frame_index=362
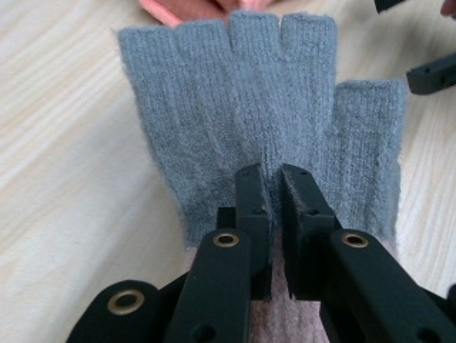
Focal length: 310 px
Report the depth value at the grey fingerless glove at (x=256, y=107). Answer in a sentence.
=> Its depth is about 12 centimeters.
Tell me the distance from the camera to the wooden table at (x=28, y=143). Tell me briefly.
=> Roughly 18 centimeters from the viewpoint.
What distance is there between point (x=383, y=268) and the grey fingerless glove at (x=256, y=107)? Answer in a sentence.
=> They're about 7 centimeters apart.
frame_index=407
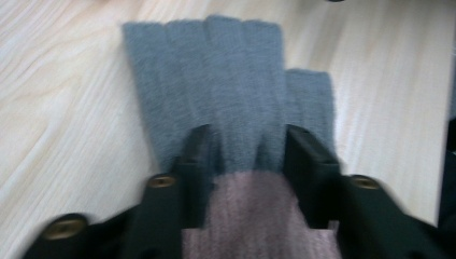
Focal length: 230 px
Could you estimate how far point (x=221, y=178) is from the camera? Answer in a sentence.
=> The depth is 11 centimeters.
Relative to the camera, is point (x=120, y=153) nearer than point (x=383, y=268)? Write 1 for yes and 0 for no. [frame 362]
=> 0
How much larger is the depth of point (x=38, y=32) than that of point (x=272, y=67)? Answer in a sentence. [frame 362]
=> Point (x=38, y=32) is farther by 9 centimeters.
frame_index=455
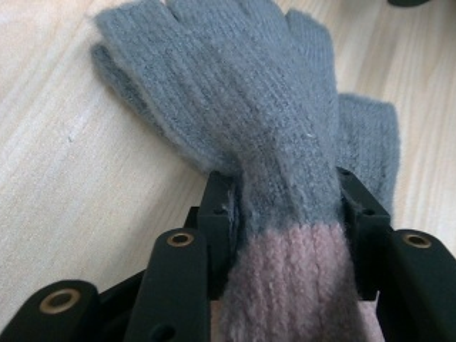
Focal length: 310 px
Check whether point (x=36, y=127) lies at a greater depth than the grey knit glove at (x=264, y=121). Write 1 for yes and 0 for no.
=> 1
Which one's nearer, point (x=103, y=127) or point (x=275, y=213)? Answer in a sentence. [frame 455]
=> Point (x=275, y=213) is closer to the camera.
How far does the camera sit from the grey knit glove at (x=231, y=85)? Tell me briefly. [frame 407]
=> Close to 12 centimeters.
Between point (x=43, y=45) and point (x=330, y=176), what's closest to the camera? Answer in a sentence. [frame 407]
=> The nearer one is point (x=330, y=176).
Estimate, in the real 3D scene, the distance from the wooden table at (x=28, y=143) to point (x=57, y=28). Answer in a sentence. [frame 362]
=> That's roughly 9 centimeters.
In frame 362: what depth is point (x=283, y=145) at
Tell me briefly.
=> 11 centimeters from the camera.
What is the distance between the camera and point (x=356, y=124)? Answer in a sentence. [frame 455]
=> The depth is 12 centimeters.
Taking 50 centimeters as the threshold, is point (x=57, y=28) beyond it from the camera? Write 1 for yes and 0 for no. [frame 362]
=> 0
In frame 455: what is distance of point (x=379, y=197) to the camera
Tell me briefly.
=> 11 centimeters, roughly.
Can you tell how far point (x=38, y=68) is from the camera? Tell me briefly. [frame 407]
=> Maybe 14 centimeters.
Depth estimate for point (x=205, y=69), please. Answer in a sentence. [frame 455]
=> It's 9 centimeters away.
